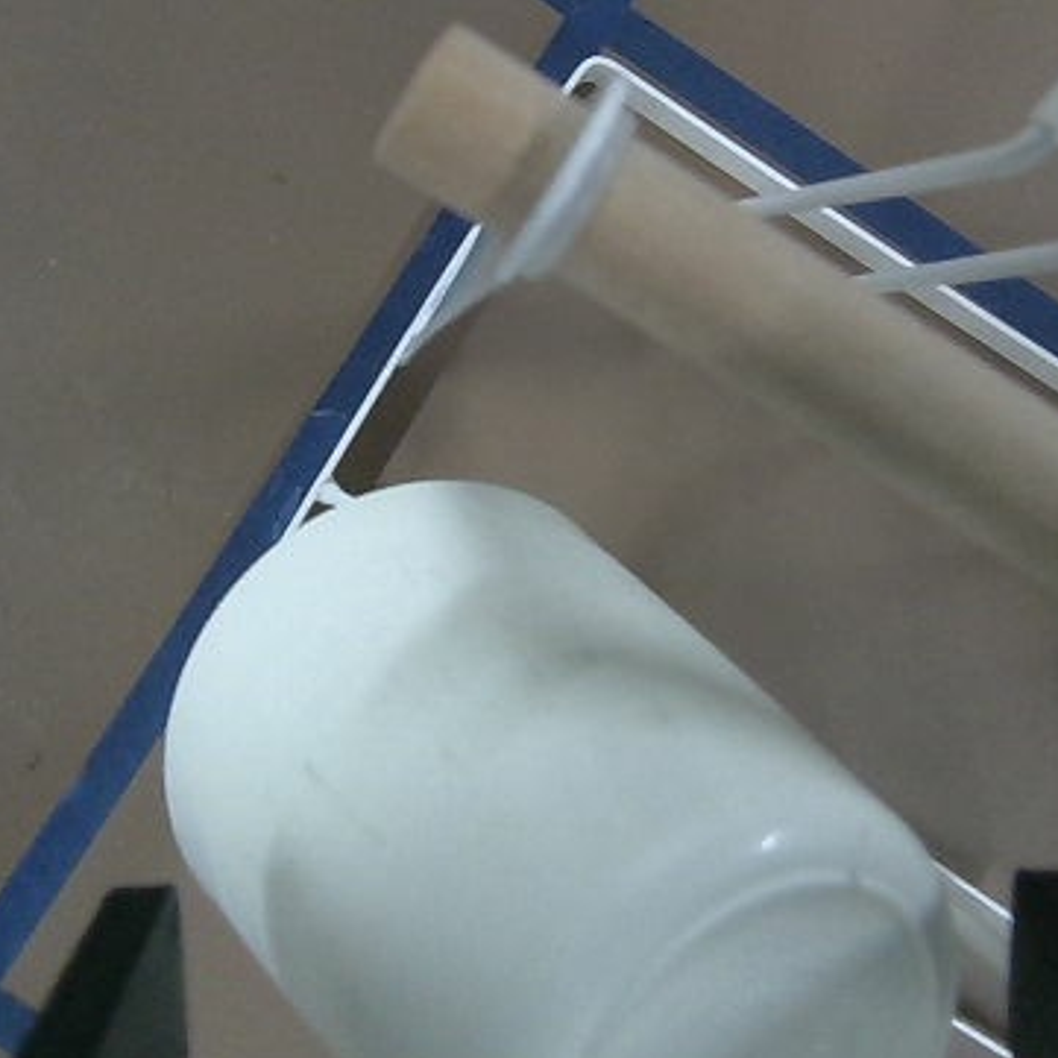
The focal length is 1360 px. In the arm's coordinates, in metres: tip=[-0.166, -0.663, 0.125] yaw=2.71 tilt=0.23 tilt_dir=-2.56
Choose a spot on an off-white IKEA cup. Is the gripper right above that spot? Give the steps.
Off-white IKEA cup: pixel (537, 860)
Going straight down, the gripper lands at: (586, 909)
Gap right in the image ≈ -0.010 m
Gap up in the image ≈ 0.013 m
Image right, in the arm's axes = (cos(yaw), sin(yaw)) = (cos(2.71), sin(2.71)) = (-0.908, 0.418)
Image up, in the arm's axes = (-sin(yaw), cos(yaw)) = (-0.418, -0.908)
Move = gap right × image right + gap up × image up = -0.010 × (-0.908, 0.418) + 0.013 × (-0.418, -0.908) = (0.004, -0.016) m
New position = tip + move = (-0.166, -0.663) + (0.004, -0.016) = (-0.162, -0.679) m
Distance to move = √(0.004² + (-0.016)²) = 0.016 m
Lined up (within 0.02 m)? 0.016 < 0.02, so yes
